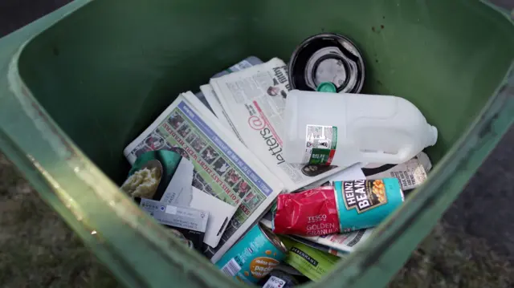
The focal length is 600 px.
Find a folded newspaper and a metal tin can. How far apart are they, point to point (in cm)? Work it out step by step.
Folded newspaper: pixel (212, 164), depth ≈ 102.1 cm
Metal tin can: pixel (327, 64), depth ≈ 110.3 cm
Offset in the image plane ≈ 27.3 cm
Depth offset = 110.3 - 102.1 = 8.2 cm
Straight-line distance = √(offset in the image plane² + depth offset²) = √(27.3² + 8.2²) = 28.5 cm
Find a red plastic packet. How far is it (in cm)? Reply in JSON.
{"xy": [307, 212], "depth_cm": 90.1}
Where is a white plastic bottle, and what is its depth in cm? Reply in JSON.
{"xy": [353, 128], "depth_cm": 100.0}
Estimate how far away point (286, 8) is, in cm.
108.4
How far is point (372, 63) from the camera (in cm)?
105.9
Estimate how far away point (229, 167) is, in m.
1.019
